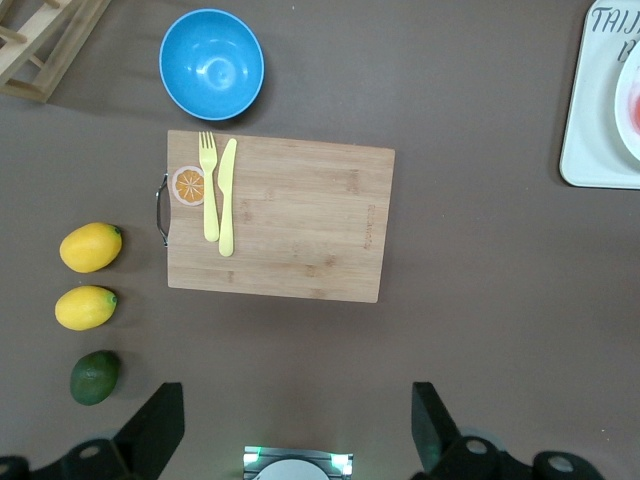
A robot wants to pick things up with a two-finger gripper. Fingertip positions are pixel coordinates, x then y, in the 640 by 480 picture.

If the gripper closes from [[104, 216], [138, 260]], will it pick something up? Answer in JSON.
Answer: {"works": false, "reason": "slips"}

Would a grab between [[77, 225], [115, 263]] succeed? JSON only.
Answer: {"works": true}

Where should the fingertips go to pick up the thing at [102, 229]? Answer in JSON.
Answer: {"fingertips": [[81, 218], [108, 272]]}

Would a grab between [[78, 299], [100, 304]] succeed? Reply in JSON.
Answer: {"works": false, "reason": "too_narrow"}

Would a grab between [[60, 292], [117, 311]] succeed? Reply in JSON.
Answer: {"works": true}

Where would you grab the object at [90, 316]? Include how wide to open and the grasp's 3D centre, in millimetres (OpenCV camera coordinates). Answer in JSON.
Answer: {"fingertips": [[70, 282], [106, 328]], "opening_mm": 87, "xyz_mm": [-358, 94, 587]}

